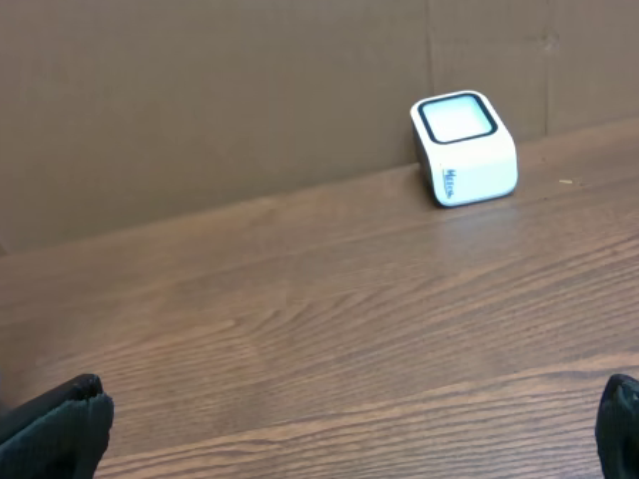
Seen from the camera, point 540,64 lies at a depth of 57cm.
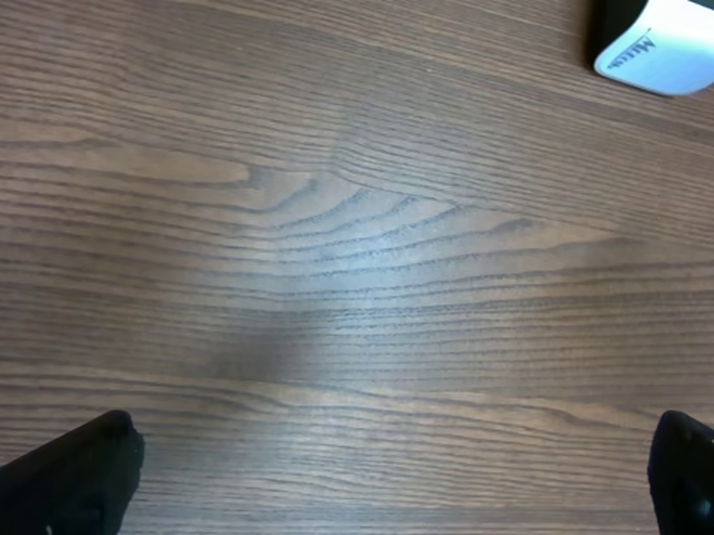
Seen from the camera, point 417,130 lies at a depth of 30cm.
